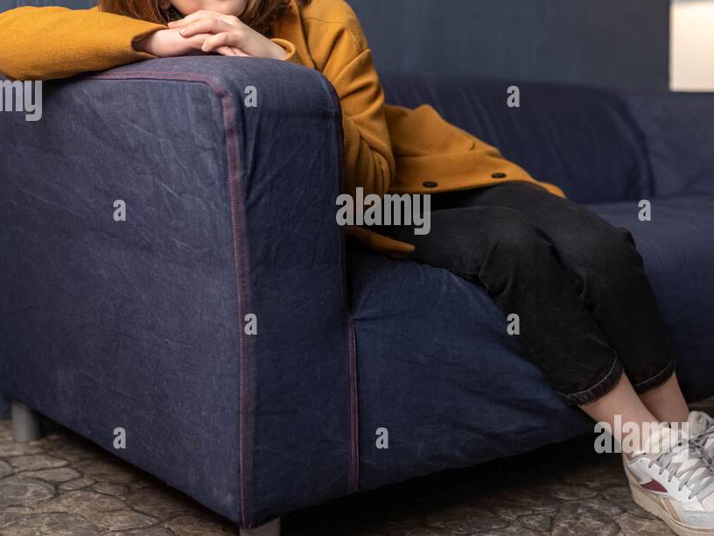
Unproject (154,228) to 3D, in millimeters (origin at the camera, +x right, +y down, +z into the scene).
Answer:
(-253, -50, 1324)

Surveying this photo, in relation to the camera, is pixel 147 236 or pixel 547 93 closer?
pixel 147 236

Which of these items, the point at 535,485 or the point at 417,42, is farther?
the point at 417,42

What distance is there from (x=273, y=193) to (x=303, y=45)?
44 centimetres

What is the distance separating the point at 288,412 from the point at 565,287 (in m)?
0.44

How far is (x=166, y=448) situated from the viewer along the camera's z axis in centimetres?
136

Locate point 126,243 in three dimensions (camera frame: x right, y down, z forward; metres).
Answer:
(-0.30, -0.03, 1.39)

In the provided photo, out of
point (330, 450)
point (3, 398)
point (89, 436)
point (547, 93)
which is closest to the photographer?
point (330, 450)

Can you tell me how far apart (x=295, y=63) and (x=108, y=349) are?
1.57 feet

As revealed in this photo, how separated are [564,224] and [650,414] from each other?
301 millimetres

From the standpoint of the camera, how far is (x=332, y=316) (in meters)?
1.29

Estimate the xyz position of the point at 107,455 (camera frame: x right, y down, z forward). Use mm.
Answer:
(-434, 326, 1849)

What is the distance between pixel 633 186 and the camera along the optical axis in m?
2.49

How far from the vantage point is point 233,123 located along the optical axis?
3.88 ft

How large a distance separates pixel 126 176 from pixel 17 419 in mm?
746

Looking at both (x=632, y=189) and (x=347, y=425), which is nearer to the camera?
(x=347, y=425)

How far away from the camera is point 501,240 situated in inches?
56.8

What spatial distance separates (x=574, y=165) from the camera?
2.38 metres

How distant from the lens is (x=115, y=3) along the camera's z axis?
159 cm

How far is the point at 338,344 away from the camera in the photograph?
1.30 meters

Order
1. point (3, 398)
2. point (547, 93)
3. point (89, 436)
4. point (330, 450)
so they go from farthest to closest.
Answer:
point (547, 93)
point (3, 398)
point (89, 436)
point (330, 450)

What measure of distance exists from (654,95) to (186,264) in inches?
63.8

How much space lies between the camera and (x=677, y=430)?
4.98 ft
